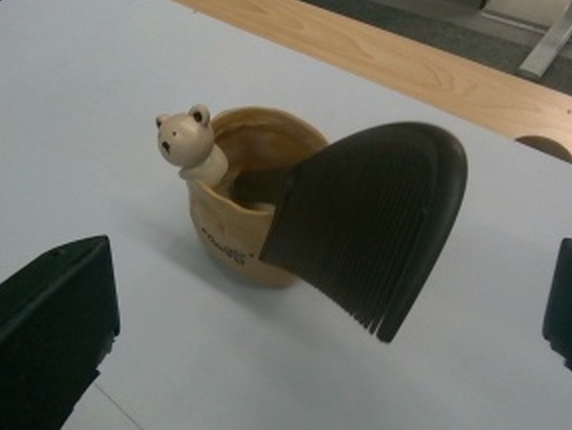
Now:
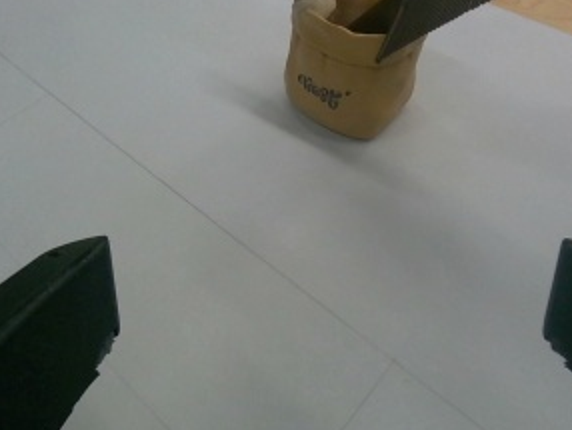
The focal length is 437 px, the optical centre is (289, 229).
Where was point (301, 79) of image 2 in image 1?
[204, 232]
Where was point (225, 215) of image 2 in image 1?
[128, 392]
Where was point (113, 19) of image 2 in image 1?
[23, 138]
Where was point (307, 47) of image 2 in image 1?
[202, 210]
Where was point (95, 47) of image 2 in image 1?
[1, 176]
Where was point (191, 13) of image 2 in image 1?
[106, 127]
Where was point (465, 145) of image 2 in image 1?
hidden
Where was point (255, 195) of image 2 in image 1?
[162, 364]
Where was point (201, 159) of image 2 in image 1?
hidden
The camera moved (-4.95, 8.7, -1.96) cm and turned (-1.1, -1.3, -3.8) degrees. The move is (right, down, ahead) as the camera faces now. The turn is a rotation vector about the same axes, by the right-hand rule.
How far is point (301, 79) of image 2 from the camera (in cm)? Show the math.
Same point in image 1: (204, 232)
Lens distortion: small
With the camera's turn undone = (204, 232) rotated by (1.1, 1.3, 3.8) degrees = (214, 218)
Disparity in y = 218 − 79 = 139 px
Pixels from centre = 218 − 229 = -11 px
Depth = (focal length × move down − pixels from centre × move ahead) ÷ disparity = (437 × 8.7 − (-11) × (-1.96)) ÷ 139 = (3801.9 − 21.56) ÷ 139 = 3780.34 ÷ 139 = 27.2 cm
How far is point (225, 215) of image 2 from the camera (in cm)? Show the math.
Same point in image 1: (128, 392)
Lens distortion: small
With the camera's turn undone = (128, 392) rotated by (1.1, 1.3, 3.8) degrees = (130, 371)
Disparity in y = 371 − 215 = 156 px
Pixels from centre = 371 − 229 = 142 px
Depth = (focal length × move down − pixels from centre × move ahead) ÷ disparity = (437 × 8.7 − 142 × (-1.96)) ÷ 156 = (3801.9 − (-278.32)) ÷ 156 = 4080.22 ÷ 156 = 26.2 cm
